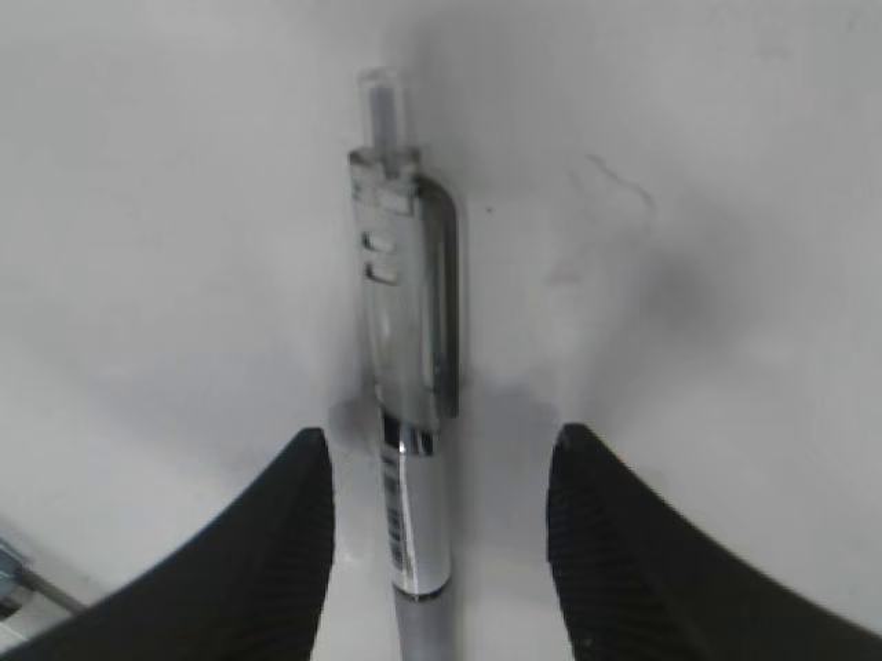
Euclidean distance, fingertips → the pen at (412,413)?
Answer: 1.1 cm
